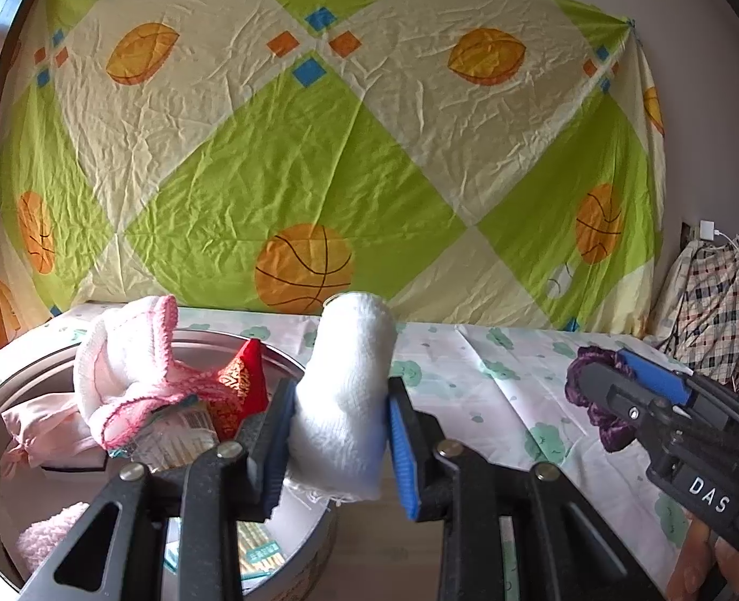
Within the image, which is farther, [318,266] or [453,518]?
[318,266]

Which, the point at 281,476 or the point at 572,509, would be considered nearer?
the point at 572,509

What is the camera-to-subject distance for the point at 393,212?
45.3 cm

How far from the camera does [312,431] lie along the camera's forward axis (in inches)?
3.72

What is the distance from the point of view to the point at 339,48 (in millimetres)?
366

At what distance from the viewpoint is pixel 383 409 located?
107mm

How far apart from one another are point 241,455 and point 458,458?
55 mm

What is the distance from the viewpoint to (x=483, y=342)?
479 mm

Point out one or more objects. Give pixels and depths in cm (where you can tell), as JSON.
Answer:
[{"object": "rolled white cloth", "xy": [343, 393], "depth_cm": 10.3}, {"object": "green-and-cream sheet", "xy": [327, 142], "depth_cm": 40.9}, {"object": "plaid bag", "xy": [724, 301]}, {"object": "pink-and-white knitted cloth", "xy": [130, 366], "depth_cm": 15.7}, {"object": "white charger", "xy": [709, 229]}, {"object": "pale pink drawstring pouch", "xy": [49, 431]}]

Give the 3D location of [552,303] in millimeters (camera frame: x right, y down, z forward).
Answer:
(346, 5, 548)

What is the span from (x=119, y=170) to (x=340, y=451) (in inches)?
21.13

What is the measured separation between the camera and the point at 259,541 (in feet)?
0.418

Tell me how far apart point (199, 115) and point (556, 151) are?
56.6 cm

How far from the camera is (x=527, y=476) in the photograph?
7.0 centimetres

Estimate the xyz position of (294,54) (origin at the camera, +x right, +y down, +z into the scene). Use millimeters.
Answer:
(-98, -351, 362)

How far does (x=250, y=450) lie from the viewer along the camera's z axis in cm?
7.5

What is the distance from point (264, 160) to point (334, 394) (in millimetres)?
400

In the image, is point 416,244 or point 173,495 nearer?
point 173,495
